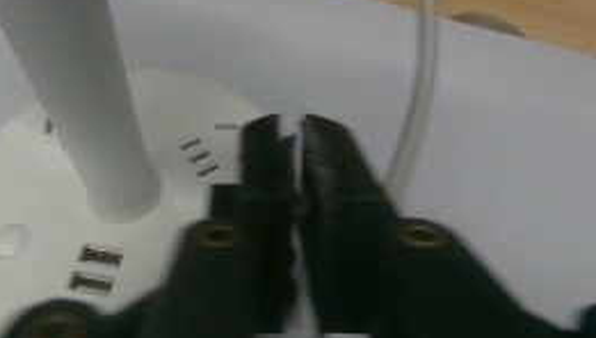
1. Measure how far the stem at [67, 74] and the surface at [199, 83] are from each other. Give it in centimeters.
8.8 centimeters
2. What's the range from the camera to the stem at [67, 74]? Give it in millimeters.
Approximately 102 millimeters.
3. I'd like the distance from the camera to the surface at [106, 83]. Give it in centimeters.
Looks like 11.0 centimeters.
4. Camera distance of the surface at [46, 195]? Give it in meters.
Roughly 0.157 meters from the viewpoint.
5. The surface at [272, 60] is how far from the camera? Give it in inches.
That's 9.4 inches.
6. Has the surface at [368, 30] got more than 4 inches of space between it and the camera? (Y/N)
Y
